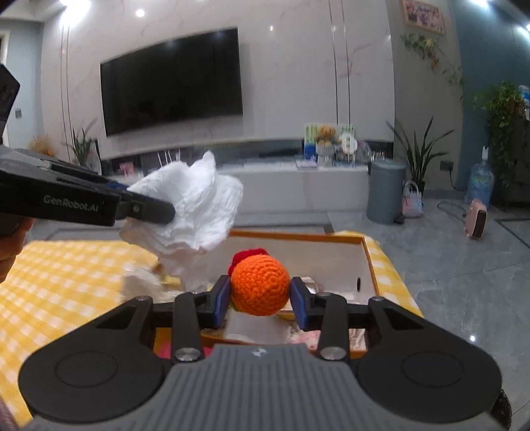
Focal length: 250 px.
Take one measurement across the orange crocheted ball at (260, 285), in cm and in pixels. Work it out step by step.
True size: about 3.4 cm
Opposite edges: (260, 254), (260, 315)
Size in the image = 315 - 254 = 61 px
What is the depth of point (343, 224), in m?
1.580
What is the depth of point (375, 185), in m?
1.492
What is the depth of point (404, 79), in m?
1.507
